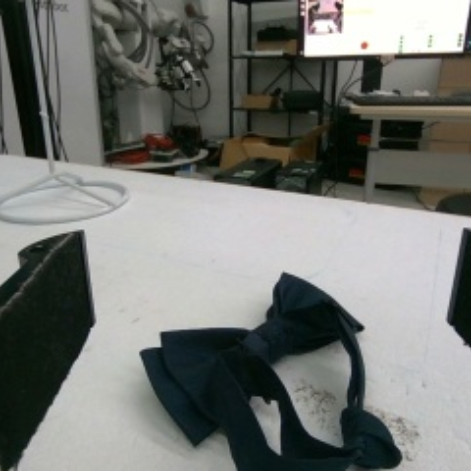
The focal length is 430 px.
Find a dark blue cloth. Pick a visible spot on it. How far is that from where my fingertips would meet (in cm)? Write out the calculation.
Where the fingertips would meet: at (259, 259), depth ≈ 11.2 cm
Dark blue cloth: at (209, 369), depth ≈ 17.7 cm
Forward = object depth − fingertip depth = 17.7 − 11.2 = 6.5 cm
Right of the fingertips ≈ -1.6 cm
Down from the fingertips ≈ 5.0 cm
Straight-line distance = √(forward² + right² + down²) = √(6.5² + (-1.6)² + 5.0²) = 8.4 cm
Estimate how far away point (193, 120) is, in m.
3.853
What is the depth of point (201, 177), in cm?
310.4
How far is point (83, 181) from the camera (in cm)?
51.6
